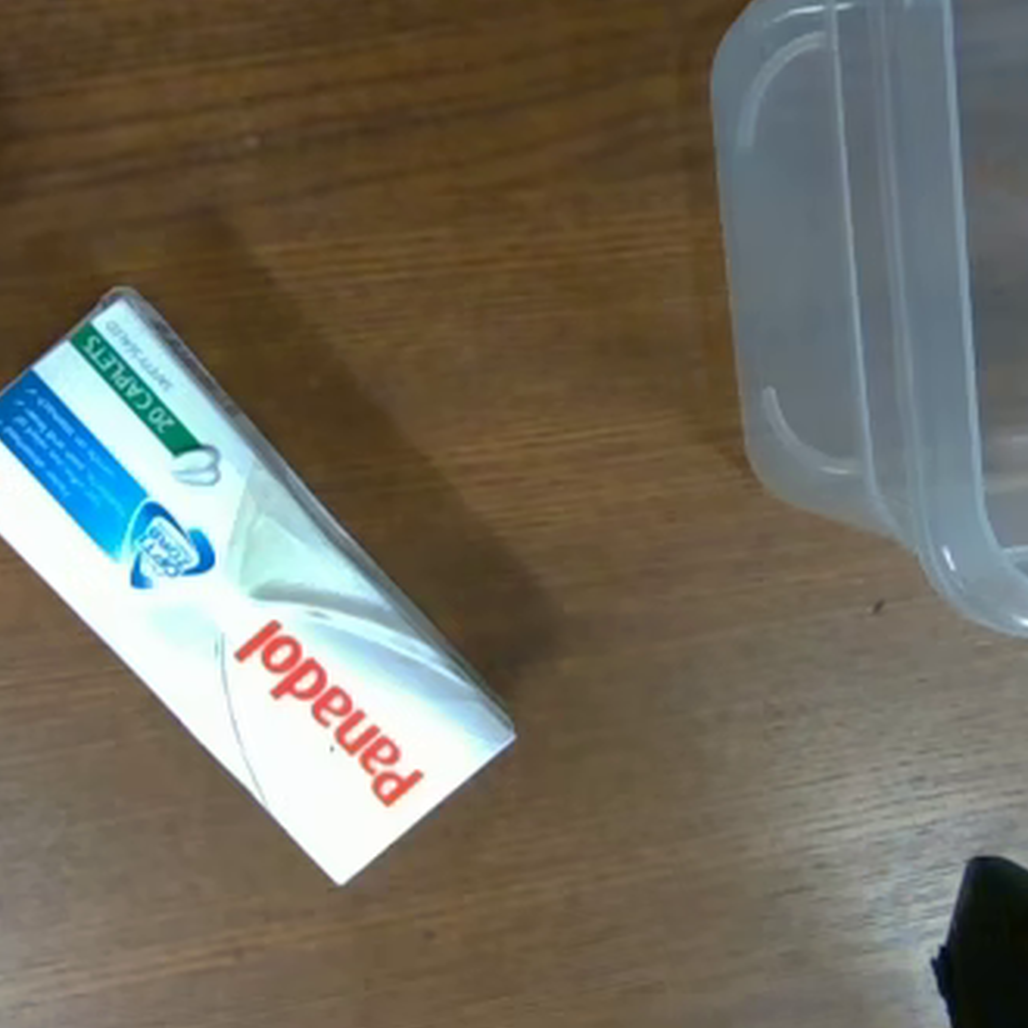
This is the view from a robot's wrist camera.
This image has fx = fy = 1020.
the white cardboard Panadol box actual length: 11.9 centimeters
the white cardboard Panadol box aperture needed: 5.0 centimeters
the white cardboard Panadol box distance to camera: 19.7 centimeters
